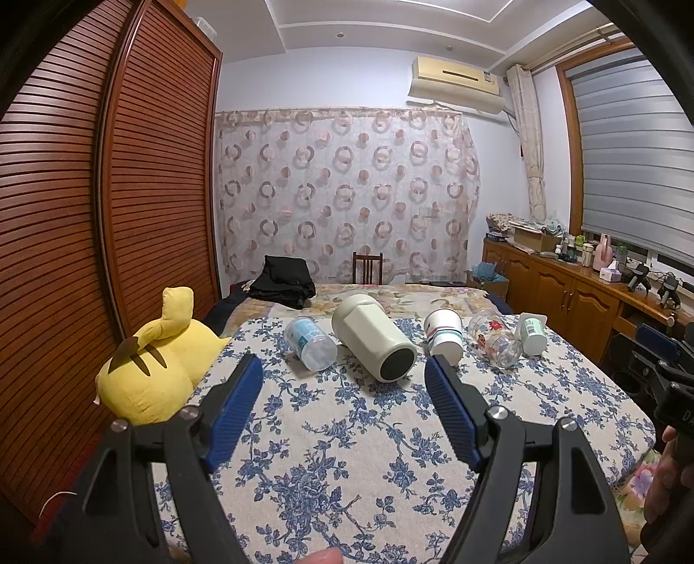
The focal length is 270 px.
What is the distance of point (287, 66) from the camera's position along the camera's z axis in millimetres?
1708

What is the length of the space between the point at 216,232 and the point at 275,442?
7.377 ft

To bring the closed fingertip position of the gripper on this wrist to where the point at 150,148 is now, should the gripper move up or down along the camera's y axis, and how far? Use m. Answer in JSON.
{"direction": "up", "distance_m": 0.526}

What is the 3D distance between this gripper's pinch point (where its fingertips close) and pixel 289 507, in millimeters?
169

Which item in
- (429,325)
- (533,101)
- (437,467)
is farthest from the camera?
(533,101)

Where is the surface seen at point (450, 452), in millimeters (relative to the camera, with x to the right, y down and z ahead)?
(113, 175, 228)

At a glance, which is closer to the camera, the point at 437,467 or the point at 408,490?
the point at 408,490

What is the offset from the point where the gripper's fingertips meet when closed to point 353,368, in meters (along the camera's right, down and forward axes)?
(0.013, 0.086, 0.258)

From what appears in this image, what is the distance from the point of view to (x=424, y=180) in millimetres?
2024

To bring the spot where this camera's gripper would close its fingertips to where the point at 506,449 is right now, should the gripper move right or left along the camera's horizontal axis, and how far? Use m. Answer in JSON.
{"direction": "right", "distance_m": 0.045}

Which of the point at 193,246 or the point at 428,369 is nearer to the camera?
the point at 428,369

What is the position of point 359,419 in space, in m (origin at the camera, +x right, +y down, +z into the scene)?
(0.017, 0.154, 0.286)

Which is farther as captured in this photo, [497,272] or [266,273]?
[497,272]

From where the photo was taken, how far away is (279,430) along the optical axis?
0.866 feet

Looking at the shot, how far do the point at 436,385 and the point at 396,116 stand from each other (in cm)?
232.3

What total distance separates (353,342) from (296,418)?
139 mm

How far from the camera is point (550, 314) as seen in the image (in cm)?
131.2

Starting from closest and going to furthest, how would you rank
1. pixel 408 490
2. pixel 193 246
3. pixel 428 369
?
pixel 428 369 → pixel 408 490 → pixel 193 246

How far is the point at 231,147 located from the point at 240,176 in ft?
0.959

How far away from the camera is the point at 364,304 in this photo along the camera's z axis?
411 millimetres

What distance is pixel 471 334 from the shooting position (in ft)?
1.437

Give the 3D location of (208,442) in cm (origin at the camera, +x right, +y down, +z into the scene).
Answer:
(-4.1, 4.6, 6.2)

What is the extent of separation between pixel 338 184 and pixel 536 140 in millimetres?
1770

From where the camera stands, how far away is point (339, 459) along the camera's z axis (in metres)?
0.229

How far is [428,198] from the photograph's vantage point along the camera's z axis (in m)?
2.070

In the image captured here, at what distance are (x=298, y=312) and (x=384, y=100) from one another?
187.2 cm

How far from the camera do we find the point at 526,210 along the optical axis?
1935mm
